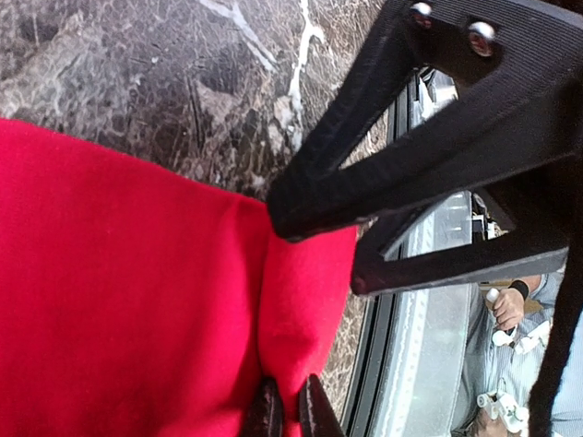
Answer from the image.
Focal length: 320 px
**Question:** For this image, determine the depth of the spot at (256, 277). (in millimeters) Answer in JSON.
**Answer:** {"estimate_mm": 93}

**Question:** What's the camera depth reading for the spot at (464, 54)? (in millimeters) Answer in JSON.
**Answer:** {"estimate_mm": 62}

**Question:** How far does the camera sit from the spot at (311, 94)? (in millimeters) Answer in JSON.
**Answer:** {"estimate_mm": 138}

